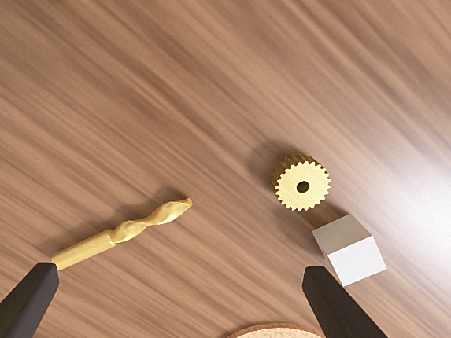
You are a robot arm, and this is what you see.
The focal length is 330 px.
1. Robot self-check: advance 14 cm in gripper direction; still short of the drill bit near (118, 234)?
No.
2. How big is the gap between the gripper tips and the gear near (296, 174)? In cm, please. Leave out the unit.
8.1
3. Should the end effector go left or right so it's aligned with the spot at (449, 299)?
right
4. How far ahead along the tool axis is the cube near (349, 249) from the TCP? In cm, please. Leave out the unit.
5.0
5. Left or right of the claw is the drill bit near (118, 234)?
left
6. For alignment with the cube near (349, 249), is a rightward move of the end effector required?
Yes.
